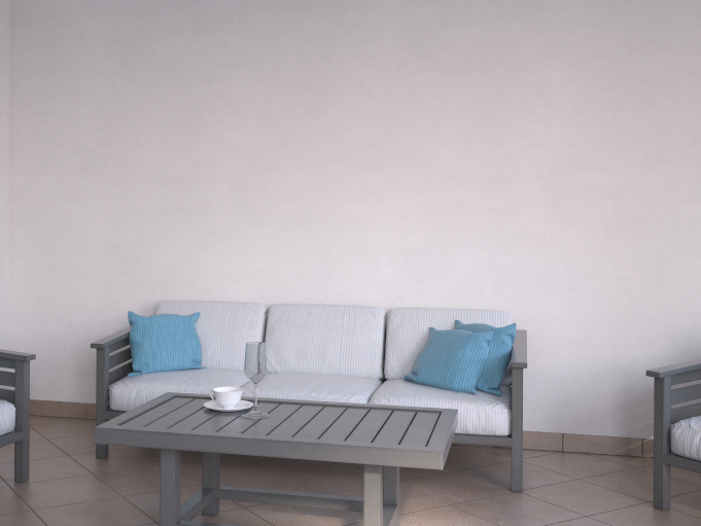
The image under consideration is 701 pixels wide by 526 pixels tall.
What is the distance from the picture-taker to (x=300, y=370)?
16.2 feet

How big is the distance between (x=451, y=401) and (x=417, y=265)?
103cm

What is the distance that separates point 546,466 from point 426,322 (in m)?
0.93

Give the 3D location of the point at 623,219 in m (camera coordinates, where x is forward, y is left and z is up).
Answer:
(4.93, -1.43, 0.23)

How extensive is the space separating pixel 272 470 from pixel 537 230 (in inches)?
74.9

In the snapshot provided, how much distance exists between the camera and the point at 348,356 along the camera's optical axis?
4.92 meters

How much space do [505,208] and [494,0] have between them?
1.14 metres

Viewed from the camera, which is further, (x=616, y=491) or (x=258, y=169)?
(x=258, y=169)

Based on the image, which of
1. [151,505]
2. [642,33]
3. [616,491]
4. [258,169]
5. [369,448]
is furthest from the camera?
[258,169]

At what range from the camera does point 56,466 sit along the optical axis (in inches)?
177

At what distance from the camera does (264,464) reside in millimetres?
4632

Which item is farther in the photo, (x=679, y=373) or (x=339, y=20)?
(x=339, y=20)

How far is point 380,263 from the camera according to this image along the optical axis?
17.0 feet

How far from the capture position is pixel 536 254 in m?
5.02

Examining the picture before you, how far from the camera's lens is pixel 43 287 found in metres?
5.57

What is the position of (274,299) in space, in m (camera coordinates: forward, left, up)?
(5.30, 0.44, -0.21)

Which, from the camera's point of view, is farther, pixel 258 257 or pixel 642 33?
pixel 258 257

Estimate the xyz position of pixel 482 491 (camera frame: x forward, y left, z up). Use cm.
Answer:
(428, -60, -104)

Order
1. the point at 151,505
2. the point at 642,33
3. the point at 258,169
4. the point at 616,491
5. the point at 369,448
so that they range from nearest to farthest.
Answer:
the point at 369,448 → the point at 151,505 → the point at 616,491 → the point at 642,33 → the point at 258,169

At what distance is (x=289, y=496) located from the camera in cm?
376

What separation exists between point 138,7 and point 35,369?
2.32m

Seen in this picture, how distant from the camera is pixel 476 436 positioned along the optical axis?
4.31m

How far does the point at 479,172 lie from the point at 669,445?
1.74 m
